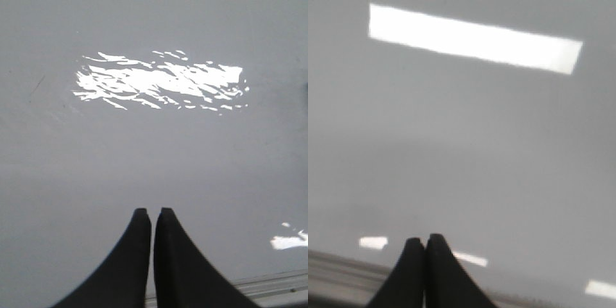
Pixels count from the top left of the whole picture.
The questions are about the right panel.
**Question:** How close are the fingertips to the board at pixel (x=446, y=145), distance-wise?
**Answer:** Approximately 6.5 centimeters

